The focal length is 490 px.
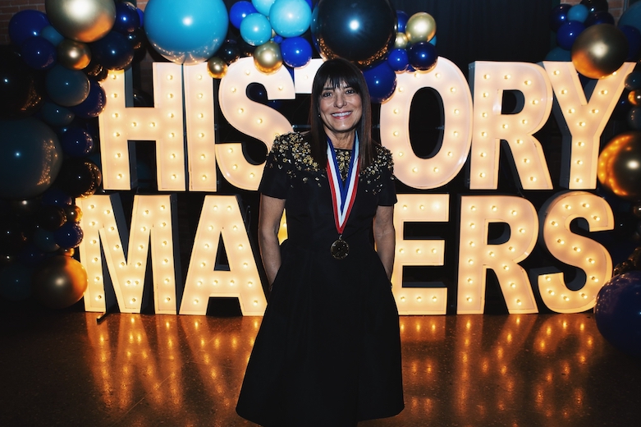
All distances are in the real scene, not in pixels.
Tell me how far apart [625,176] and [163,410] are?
3.42 meters

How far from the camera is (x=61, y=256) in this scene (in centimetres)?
373

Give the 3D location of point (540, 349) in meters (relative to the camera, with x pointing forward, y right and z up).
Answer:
(3.22, 1.44, -0.89)

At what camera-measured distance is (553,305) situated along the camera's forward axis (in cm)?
377

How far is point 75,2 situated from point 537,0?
12.1ft

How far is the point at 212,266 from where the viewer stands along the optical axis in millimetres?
3761

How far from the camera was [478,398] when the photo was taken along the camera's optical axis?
264 cm

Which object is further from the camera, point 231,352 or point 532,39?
point 532,39

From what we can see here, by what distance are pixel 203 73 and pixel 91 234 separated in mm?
1492

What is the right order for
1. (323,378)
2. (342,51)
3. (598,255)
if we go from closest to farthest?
(323,378) < (342,51) < (598,255)

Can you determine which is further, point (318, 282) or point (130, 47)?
point (130, 47)

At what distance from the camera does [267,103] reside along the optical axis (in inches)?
178

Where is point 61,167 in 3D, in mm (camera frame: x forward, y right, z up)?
(3623, -1882, 337)

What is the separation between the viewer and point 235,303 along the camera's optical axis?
3.97m

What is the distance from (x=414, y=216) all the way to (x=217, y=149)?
1560 millimetres

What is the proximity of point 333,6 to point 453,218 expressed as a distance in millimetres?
2763

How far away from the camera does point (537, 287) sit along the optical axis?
3.80 meters

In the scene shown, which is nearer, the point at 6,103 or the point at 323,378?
the point at 323,378

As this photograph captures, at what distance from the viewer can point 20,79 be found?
322 cm

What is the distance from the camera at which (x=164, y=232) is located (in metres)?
3.76

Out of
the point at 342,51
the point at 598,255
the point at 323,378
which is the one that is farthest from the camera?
the point at 598,255

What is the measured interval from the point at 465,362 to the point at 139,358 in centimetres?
203

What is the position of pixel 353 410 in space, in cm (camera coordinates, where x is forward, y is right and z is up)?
(173, 12, -69)
